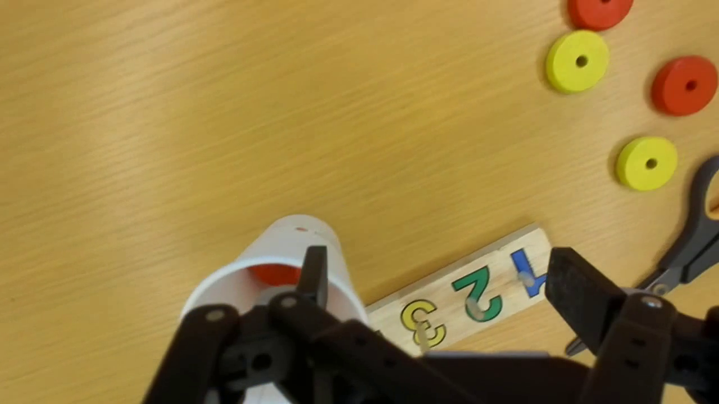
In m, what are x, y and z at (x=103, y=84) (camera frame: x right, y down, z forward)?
(-0.161, -0.075, 0.258)

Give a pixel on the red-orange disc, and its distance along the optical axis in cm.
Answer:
(275, 275), 28.7 cm

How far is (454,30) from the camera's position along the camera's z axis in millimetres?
255

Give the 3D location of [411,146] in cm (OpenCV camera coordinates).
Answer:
(3.4, -3.9, 27.7)

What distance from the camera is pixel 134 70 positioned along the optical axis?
0.840 ft

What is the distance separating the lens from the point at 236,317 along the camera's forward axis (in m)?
0.11

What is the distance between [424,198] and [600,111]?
0.13 meters

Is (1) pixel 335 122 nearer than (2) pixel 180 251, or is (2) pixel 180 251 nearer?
(1) pixel 335 122

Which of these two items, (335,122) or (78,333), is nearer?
(335,122)

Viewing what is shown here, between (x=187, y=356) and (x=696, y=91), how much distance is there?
1.057 ft

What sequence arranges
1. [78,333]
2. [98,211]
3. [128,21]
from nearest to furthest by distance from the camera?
[128,21], [98,211], [78,333]

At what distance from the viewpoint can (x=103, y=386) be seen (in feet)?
1.06

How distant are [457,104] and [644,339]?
0.20 metres

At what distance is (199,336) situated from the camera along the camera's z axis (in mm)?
98

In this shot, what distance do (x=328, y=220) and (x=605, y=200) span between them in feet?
0.65

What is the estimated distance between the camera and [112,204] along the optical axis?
0.28 metres

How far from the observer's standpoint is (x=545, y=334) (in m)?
0.33

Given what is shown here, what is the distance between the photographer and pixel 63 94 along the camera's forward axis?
0.26 metres
